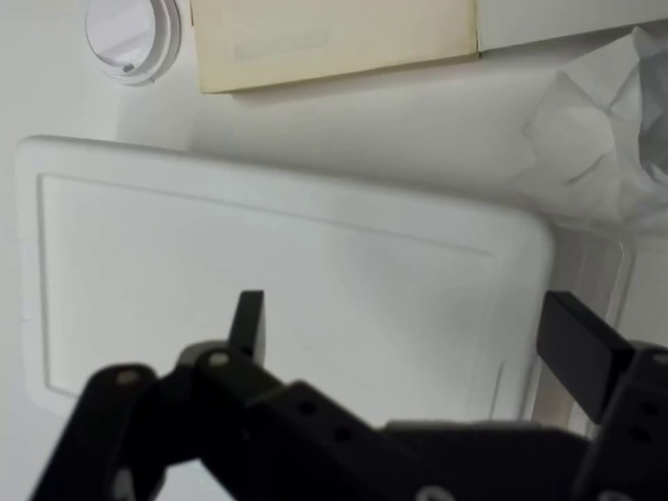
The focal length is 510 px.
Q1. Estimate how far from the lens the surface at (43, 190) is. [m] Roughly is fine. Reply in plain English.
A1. Close to 0.32 metres.

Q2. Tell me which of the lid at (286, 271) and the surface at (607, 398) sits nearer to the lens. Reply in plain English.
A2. That's the surface at (607, 398).

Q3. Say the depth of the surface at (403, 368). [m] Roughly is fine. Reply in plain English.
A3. Its depth is about 0.26 metres.

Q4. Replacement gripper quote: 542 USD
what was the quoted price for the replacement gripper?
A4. 542 USD

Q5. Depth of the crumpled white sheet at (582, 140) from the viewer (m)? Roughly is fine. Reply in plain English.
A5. Looks like 0.28 metres.

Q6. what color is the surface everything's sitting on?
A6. white

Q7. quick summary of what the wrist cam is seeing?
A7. Black gripper fingers over a white rectangular lid on a clear container, with a small round white item, a cream box and crumpled white paper nearby.

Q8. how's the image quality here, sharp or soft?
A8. a bit soft and grainy

